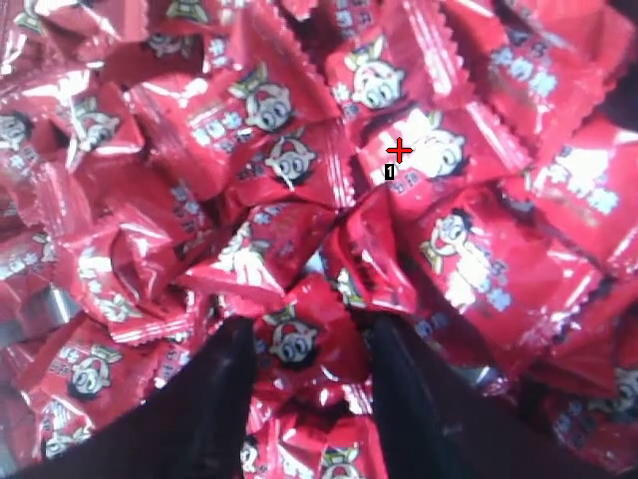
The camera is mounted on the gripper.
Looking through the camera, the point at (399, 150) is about eleven centimetres away.
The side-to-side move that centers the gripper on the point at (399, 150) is two centimetres to the right.
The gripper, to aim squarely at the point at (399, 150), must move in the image up.
